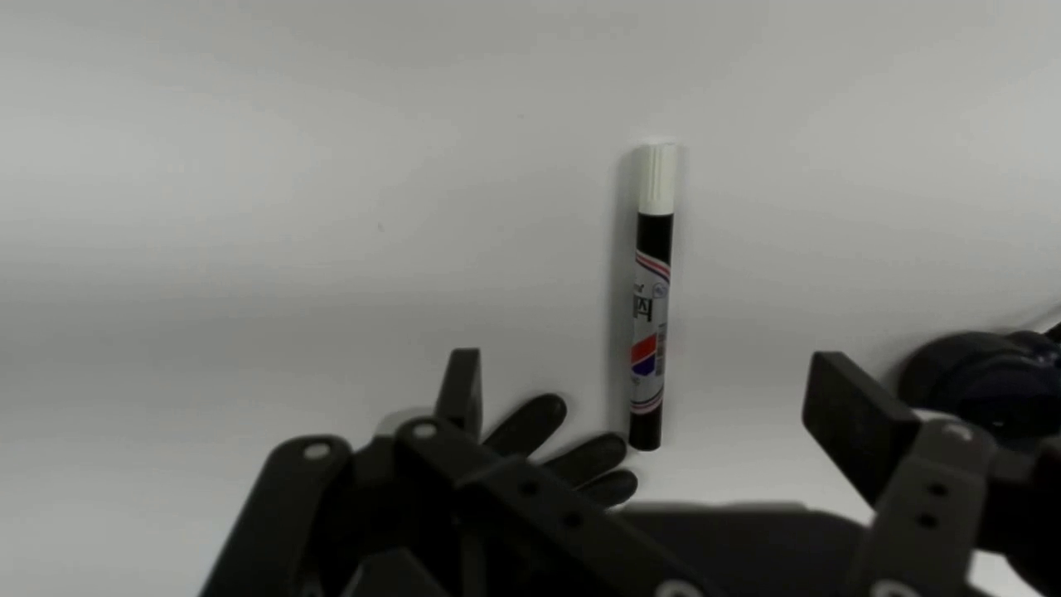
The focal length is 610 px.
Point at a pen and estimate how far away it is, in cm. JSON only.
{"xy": [657, 160], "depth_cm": 25.1}
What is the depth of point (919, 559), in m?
0.076
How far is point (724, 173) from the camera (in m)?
0.261
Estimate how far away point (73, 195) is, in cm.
27.8
